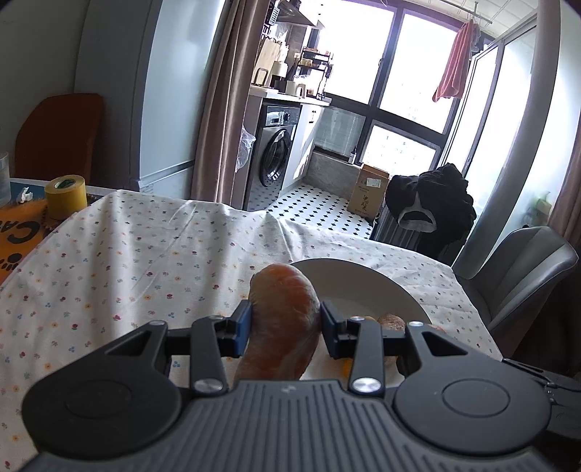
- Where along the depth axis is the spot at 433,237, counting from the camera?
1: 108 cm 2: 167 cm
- 1
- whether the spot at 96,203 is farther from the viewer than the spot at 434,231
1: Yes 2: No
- 2
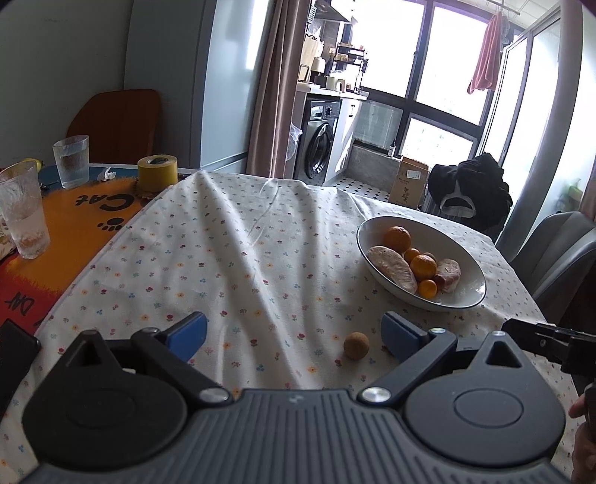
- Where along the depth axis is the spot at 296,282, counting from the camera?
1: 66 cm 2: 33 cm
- 2
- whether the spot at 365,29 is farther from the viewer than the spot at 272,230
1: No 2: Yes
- 2
